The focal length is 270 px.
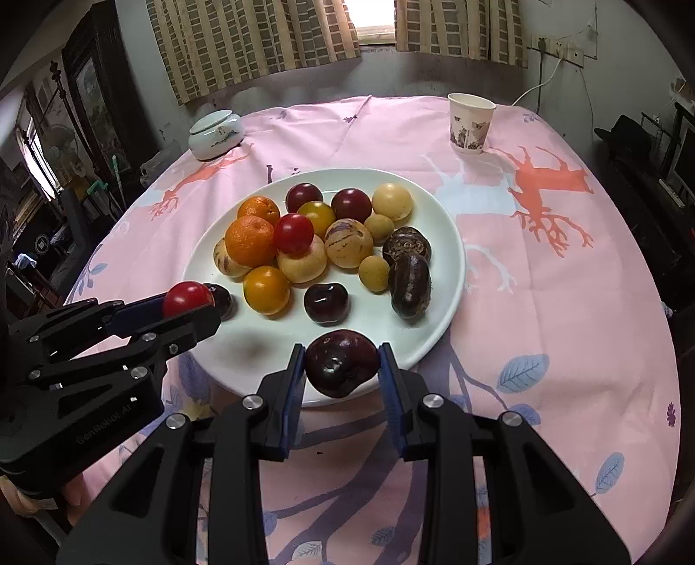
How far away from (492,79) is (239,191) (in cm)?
102.3

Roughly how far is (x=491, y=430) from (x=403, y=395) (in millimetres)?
33

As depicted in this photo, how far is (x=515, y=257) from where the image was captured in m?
0.21

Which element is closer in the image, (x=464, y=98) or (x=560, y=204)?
(x=560, y=204)

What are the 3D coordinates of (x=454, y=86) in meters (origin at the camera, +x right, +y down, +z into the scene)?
(0.429, -0.770, 0.766)

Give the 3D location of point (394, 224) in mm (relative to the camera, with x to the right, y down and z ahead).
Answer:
(49, -58, 253)

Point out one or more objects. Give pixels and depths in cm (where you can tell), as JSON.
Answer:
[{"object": "white plate", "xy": [395, 342]}, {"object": "dark purple fruit", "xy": [341, 363], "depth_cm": 10.8}, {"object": "paper cup", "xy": [470, 123], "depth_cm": 29.1}, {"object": "lidded white ceramic jar", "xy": [216, 134], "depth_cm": 45.6}]

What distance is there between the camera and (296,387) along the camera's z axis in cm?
9.5

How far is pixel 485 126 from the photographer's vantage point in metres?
0.29

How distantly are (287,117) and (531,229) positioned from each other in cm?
57.4

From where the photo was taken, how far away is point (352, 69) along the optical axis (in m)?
0.81

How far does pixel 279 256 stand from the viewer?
0.22 meters

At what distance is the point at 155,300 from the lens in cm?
13.2

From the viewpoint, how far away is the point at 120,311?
112 millimetres

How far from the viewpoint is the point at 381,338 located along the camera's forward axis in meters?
0.19

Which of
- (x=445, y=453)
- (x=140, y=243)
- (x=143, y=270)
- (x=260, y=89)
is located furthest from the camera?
(x=260, y=89)

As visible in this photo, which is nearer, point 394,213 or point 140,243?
point 394,213

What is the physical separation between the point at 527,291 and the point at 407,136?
0.33 meters
